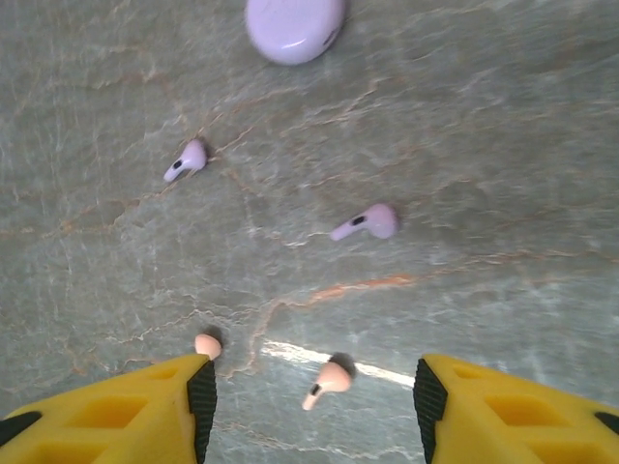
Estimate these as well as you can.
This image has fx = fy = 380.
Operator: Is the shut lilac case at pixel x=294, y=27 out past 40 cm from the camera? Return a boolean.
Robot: False
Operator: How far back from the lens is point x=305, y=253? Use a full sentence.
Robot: The depth of point x=305, y=253 is 19.8 cm.
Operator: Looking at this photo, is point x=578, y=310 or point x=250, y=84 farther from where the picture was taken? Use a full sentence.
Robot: Between point x=578, y=310 and point x=250, y=84, the greater distance from the camera belongs to point x=250, y=84.
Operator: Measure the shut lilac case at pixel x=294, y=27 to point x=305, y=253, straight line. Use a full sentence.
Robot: Measured in 3D, the distance from the shut lilac case at pixel x=294, y=27 to point x=305, y=253 is 11.0 cm.
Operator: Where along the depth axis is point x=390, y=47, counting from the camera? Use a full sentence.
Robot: Point x=390, y=47 is at a depth of 17.9 cm.
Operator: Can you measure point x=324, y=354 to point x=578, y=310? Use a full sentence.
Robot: A straight line from point x=324, y=354 to point x=578, y=310 would be 11.6 cm long.
